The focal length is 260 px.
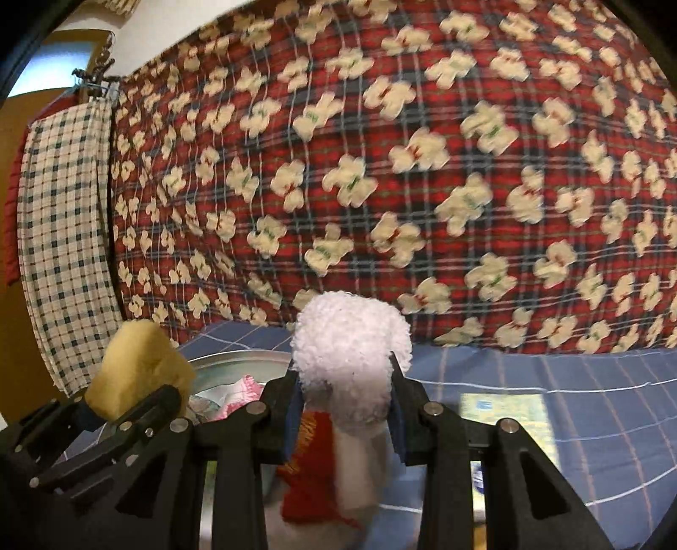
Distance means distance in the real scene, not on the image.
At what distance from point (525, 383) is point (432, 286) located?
19.9 cm

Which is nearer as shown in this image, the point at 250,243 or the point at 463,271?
the point at 463,271

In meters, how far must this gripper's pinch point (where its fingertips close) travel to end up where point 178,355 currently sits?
0.10

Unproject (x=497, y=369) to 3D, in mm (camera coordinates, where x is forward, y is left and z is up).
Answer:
(316, -225, -113)

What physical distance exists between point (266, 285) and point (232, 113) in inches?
13.13

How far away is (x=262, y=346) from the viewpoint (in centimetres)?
43.9

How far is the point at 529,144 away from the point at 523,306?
0.24 m

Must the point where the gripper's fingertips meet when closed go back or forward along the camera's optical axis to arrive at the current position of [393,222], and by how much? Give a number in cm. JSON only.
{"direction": "forward", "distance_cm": 21.1}

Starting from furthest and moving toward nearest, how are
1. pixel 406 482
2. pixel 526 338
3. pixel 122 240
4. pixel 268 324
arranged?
1. pixel 122 240
2. pixel 268 324
3. pixel 526 338
4. pixel 406 482

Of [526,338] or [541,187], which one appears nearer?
[541,187]

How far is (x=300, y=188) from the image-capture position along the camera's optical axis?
0.36 m

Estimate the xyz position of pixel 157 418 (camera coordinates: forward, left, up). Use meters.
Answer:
(0.095, 0.093, -0.064)

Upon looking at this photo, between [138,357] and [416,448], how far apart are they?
0.14 meters

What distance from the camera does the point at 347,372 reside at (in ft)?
0.31

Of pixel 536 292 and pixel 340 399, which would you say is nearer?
pixel 340 399

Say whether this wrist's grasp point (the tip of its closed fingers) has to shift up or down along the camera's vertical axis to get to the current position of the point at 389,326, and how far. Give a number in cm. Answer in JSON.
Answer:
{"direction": "up", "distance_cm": 2.1}

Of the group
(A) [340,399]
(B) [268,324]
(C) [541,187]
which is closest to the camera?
(A) [340,399]

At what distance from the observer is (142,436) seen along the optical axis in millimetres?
80

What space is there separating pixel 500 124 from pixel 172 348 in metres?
0.42

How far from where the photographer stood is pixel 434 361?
0.36 m

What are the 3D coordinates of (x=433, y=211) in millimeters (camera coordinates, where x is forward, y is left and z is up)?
(317, -122, 105)

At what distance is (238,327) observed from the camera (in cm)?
51.7

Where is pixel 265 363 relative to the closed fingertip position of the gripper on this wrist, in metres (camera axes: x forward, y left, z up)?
(0.168, 0.094, -0.050)

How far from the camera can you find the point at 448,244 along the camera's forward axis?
32.9cm

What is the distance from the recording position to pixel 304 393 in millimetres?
101

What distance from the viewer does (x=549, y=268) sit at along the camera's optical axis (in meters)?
0.29

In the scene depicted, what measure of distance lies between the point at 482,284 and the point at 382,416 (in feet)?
1.03
